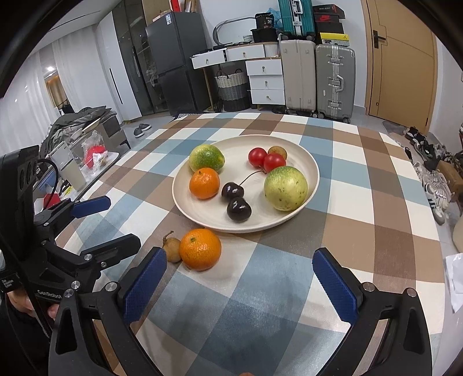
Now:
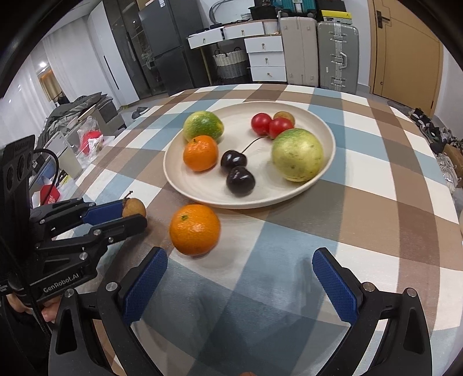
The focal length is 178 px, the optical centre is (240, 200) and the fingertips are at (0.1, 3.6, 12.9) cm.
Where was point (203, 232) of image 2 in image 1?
[207, 251]
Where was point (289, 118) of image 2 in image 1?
[281, 153]
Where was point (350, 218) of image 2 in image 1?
[329, 241]
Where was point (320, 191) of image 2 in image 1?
[304, 218]
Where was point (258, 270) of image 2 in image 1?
[251, 282]
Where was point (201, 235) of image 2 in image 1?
[206, 253]
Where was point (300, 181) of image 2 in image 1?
[287, 210]
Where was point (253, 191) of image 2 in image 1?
[248, 218]
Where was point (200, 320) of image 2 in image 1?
[201, 323]
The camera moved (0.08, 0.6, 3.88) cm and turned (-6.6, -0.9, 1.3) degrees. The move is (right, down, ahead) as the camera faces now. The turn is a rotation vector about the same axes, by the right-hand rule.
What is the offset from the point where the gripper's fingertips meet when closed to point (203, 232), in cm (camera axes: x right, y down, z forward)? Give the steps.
In image 1: (207, 251)
Lens distortion: small
Corrected for the turn = (207, 251) rotated by (6.6, 0.9, -1.3) degrees = (212, 230)
Disparity in x = 212 - 203 = 9 px, too small to triangulate
Depth ~ 13.7 cm
Right of the camera = (x - centre x) * depth / focal length = (203 - 240) * 13.7 / 178 = -2.8 cm
Down from the camera = (y - centre y) * depth / focal length = (232 - 200) * 13.7 / 178 = 2.5 cm
Offset = (right, down, depth) - fingertips = (-2.8, 2.5, 13.7) - (0.1, 3.6, 12.9) = (-2.9, -1.1, 0.8) cm
If I closed now, would that point be between the fingertips? maybe
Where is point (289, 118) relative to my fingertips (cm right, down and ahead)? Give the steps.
In image 1: (281, 153)
Lens distortion: too large to triangulate
Depth ~ 22.4 cm
Right of the camera ~ 6.9 cm
Down from the camera ~ -11.5 cm
Offset = (right, down, depth) - fingertips = (6.9, -11.5, 22.4) - (0.1, 3.6, 12.9) = (6.8, -15.1, 9.5) cm
If I closed now, would that point be between the fingertips? no
